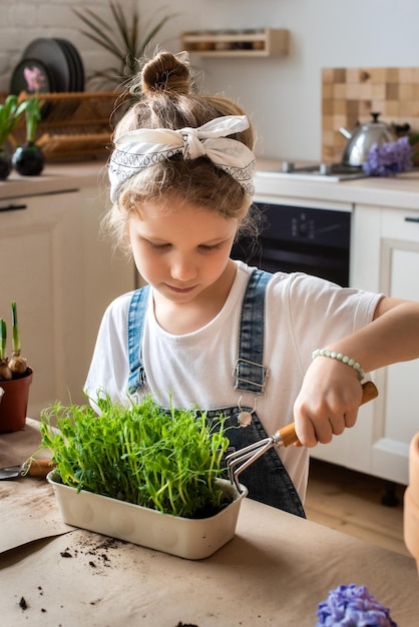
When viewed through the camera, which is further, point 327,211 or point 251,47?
point 251,47

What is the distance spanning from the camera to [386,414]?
2871mm

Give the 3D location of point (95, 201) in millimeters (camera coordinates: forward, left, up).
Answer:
(3164, 405, 398)

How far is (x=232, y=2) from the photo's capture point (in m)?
3.79

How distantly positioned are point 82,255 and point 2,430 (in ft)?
6.05

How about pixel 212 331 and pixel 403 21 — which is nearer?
pixel 212 331

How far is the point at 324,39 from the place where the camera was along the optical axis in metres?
3.53

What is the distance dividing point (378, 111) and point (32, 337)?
5.08 ft

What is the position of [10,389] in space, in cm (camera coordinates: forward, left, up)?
(137, 31, -12)

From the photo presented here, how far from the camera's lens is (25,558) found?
3.23ft

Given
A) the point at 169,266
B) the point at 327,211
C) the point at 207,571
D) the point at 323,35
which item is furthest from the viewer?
the point at 323,35

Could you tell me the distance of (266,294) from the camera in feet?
4.78

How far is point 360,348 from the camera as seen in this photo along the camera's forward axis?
1.12 metres

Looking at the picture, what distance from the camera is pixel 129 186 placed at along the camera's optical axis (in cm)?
132

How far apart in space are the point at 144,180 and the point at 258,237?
180 centimetres

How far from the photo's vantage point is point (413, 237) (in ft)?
8.76

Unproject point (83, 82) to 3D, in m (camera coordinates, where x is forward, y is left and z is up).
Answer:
(3.57, 0.51, 0.93)

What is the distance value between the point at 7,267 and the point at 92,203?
0.35m

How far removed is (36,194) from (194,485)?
216cm

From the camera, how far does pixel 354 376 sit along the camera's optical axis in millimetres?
1049

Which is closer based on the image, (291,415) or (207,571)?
(207,571)

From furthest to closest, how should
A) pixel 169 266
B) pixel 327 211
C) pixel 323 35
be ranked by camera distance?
pixel 323 35 > pixel 327 211 > pixel 169 266

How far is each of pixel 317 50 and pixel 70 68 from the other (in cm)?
99
